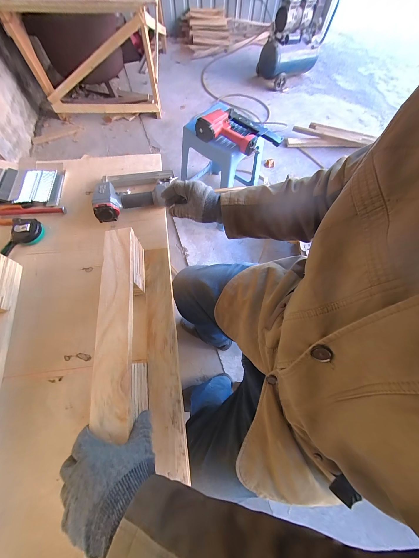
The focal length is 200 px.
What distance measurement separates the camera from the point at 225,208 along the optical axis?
0.430 m

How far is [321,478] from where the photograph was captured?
0.370 meters

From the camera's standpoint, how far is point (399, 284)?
18.3cm

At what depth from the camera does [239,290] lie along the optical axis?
1.734 feet

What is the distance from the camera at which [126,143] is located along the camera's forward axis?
1483 mm

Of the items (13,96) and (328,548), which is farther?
(13,96)

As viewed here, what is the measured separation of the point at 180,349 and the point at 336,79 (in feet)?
8.232

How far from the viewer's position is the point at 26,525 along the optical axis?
1.103 feet

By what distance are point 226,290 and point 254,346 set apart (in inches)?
6.64

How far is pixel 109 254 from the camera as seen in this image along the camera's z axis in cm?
41.1

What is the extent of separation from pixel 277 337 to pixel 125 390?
26.5 centimetres

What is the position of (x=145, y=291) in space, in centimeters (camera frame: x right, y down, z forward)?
(-15.1, 2.9, 48.3)

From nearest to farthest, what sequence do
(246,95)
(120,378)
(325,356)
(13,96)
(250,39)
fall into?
(325,356) → (120,378) → (13,96) → (246,95) → (250,39)

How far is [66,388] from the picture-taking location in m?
0.414

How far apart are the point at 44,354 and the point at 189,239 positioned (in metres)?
0.899

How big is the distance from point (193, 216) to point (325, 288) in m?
0.307

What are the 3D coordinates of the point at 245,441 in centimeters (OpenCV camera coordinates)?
(7.2, 32.2, 40.5)

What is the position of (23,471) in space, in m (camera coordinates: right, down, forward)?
(-0.327, 0.340, 0.360)

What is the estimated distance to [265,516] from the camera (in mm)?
231

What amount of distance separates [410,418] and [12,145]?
75.42 inches

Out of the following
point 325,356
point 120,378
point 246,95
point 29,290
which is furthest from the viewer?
point 246,95

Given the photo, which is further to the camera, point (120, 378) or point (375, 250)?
point (120, 378)
